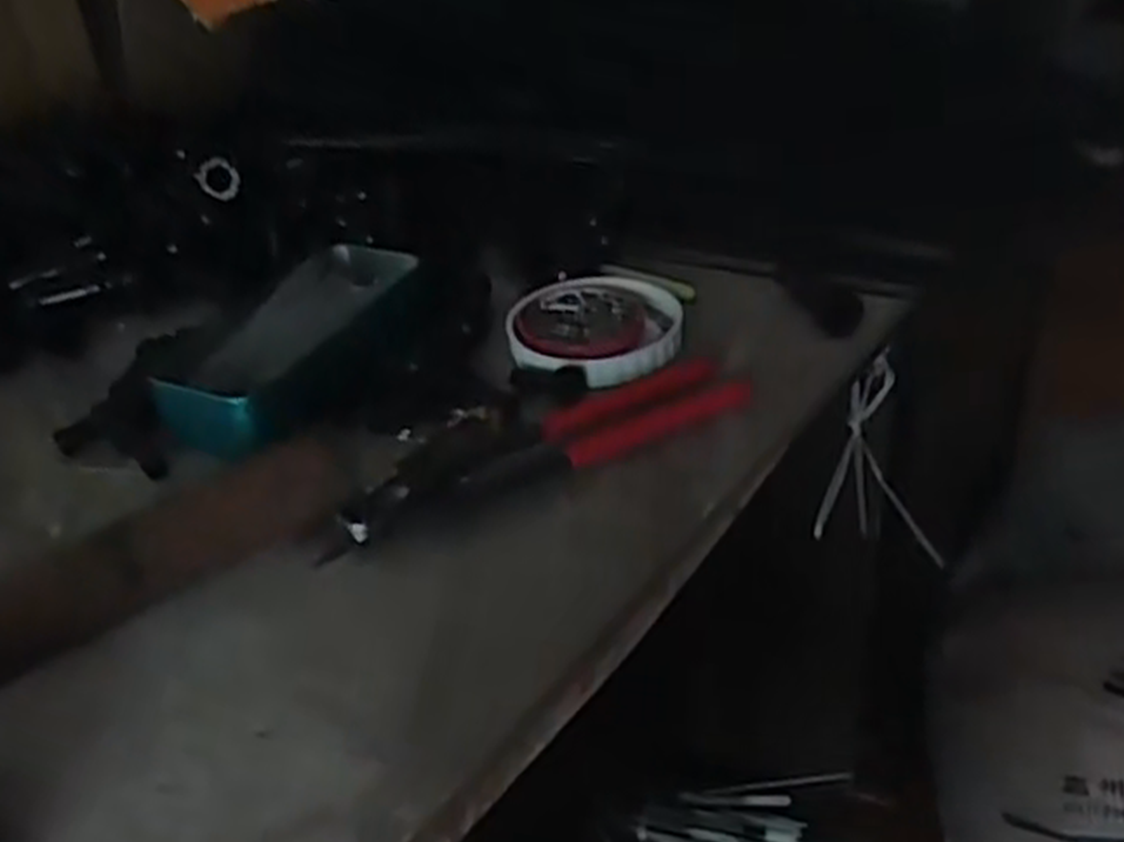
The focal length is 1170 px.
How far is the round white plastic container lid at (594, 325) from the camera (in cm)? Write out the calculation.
Opposite edges: (505, 328), (683, 328)
True size ≈ 9.3 cm
Apparent size = 683 − 505 = 178 px
Depth = focal length × true size ÷ apparent size = 1170 × 9.3 ÷ 178 = 61.1 cm
